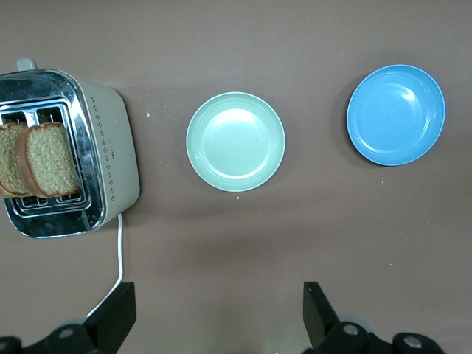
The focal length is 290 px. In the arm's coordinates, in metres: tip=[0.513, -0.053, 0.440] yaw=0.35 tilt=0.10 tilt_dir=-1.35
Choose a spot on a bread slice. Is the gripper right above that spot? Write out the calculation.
Bread slice: at (46, 169)
Where the gripper would land: (236, 170)
Error right in the picture ≈ -0.260 m
Error up in the picture ≈ 0.037 m
Picture right, in the arm's axes = (cos(yaw), sin(yaw)) = (cos(0.35), sin(0.35)) = (0.939, 0.343)
Picture up, in the arm's axes = (-sin(yaw), cos(yaw)) = (-0.343, 0.939)
Move = error right × picture right + error up × picture up = -0.260 × (0.939, 0.343) + 0.037 × (-0.343, 0.939) = (-0.257, -0.054) m
New position = tip + move = (0.513, -0.053) + (-0.257, -0.054) = (0.256, -0.107) m
Distance to move = √((-0.257)² + (-0.054)²) = 0.263 m
Lined up (within 0.02 m)? 0.263 ≥ 0.02, so no
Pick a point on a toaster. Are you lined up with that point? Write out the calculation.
Toaster: at (37, 96)
Where the gripper would land: (236, 170)
Error right in the picture ≈ -0.278 m
Error up in the picture ≈ 0.139 m
Picture right, in the arm's axes = (cos(yaw), sin(yaw)) = (cos(0.35), sin(0.35)) = (0.939, 0.343)
Picture up, in the arm's axes = (-sin(yaw), cos(yaw)) = (-0.343, 0.939)
Move = error right × picture right + error up × picture up = -0.278 × (0.939, 0.343) + 0.139 × (-0.343, 0.939) = (-0.309, 0.035) m
New position = tip + move = (0.513, -0.053) + (-0.309, 0.035) = (0.204, -0.018) m
Distance to move = √((-0.309)² + 0.035²) = 0.311 m
Lined up (within 0.02 m)? 0.311 ≥ 0.02, so no
